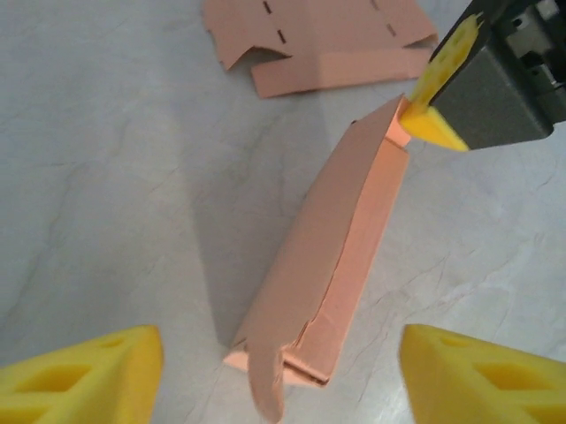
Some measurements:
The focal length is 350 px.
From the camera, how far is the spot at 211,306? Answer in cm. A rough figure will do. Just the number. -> 25
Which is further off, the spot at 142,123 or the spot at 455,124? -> spot at 142,123
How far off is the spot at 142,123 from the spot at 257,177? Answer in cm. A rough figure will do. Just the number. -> 11
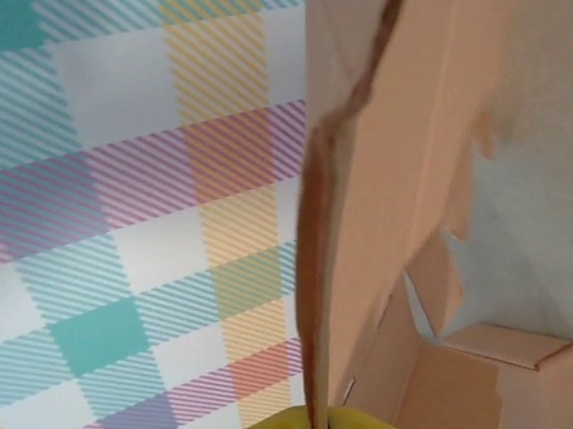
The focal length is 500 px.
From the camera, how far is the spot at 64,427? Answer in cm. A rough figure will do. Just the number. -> 59
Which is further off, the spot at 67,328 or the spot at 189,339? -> spot at 189,339
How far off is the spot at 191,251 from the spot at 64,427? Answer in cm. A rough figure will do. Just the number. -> 28
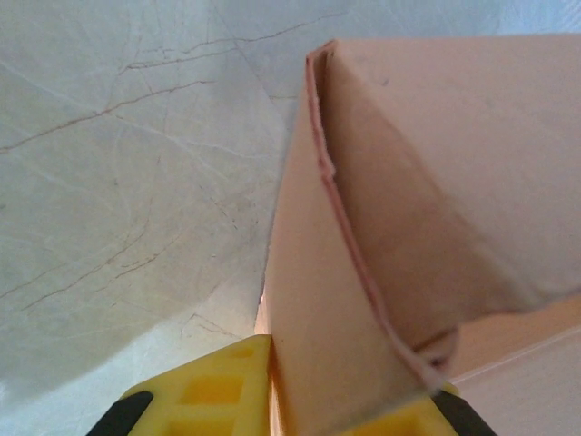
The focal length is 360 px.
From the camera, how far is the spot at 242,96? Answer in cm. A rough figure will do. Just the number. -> 10
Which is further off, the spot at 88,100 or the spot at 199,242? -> spot at 199,242
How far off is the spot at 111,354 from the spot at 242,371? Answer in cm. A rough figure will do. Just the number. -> 4
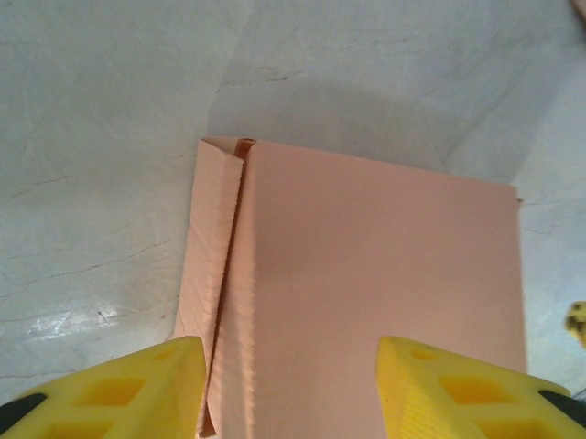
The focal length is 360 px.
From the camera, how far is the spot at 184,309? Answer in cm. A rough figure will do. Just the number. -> 14
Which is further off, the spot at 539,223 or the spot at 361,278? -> spot at 539,223
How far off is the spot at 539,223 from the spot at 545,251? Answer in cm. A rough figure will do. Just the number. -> 3
